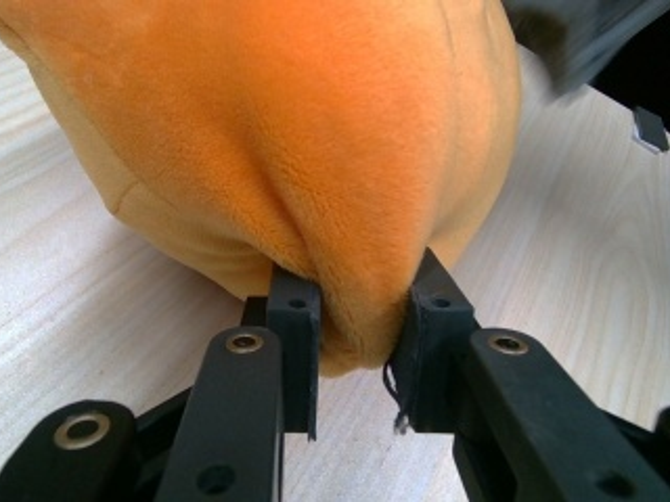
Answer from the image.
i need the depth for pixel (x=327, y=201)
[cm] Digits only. 7.7
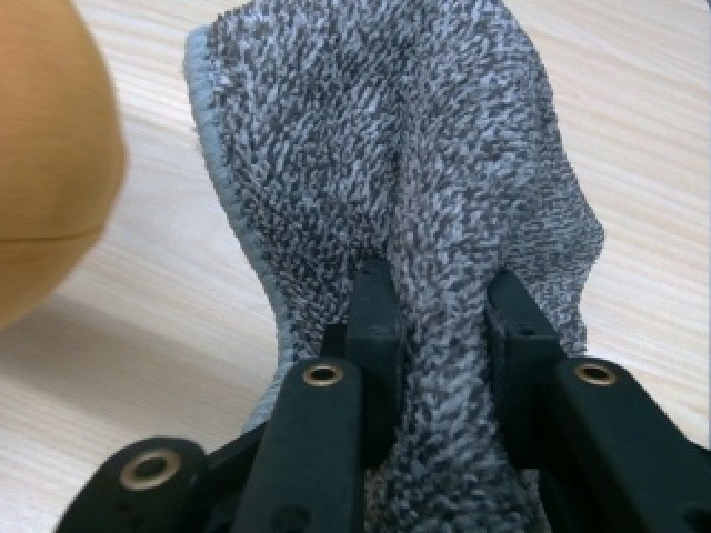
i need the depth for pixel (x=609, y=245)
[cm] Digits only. 24.2
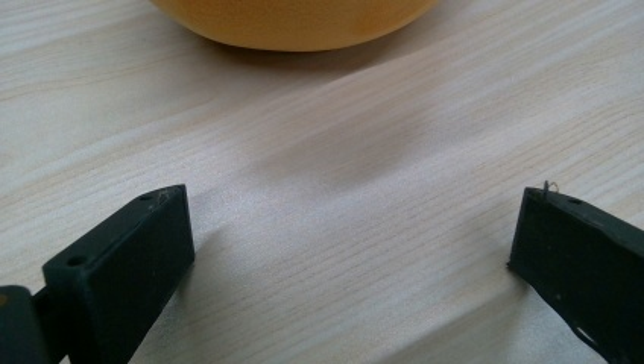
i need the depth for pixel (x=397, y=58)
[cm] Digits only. 13.4
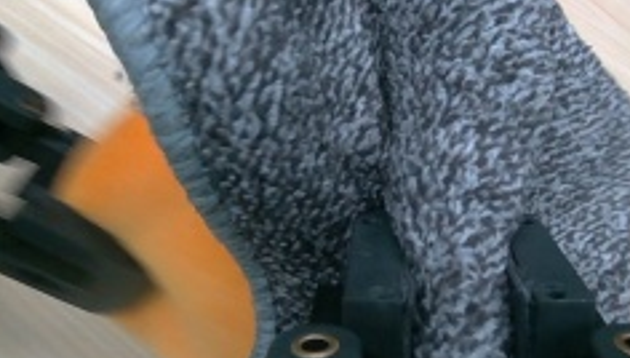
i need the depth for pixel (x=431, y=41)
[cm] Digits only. 9.1
